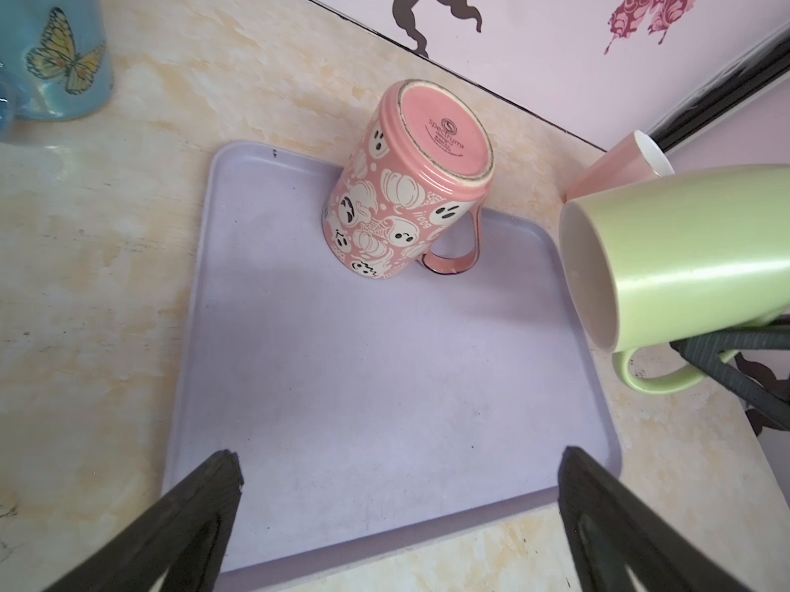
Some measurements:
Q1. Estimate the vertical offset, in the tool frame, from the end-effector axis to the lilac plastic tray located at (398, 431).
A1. Down: 10.8 centimeters

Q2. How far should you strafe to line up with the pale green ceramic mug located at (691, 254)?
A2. Right: 13.9 centimeters

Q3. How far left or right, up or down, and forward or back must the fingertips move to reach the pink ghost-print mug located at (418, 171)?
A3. Right: 1.4 centimeters, then up: 5.4 centimeters, then forward: 13.1 centimeters

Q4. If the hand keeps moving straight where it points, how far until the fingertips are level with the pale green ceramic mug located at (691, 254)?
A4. Approximately 8.3 centimeters

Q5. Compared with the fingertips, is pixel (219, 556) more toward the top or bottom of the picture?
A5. Bottom

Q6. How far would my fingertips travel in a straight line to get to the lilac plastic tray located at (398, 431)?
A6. Approximately 15.0 centimeters

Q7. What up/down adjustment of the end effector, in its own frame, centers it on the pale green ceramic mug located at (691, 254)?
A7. Up: 2.7 centimeters

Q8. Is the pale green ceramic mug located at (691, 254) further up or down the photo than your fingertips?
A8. Up

